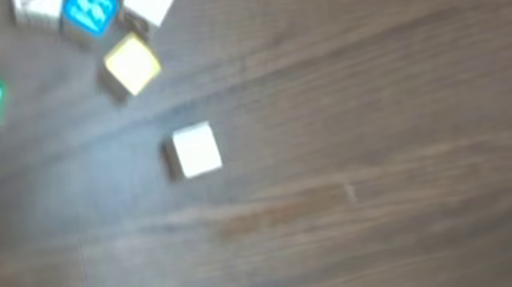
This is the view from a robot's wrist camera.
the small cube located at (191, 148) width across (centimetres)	3.4
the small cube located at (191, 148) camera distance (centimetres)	36.8
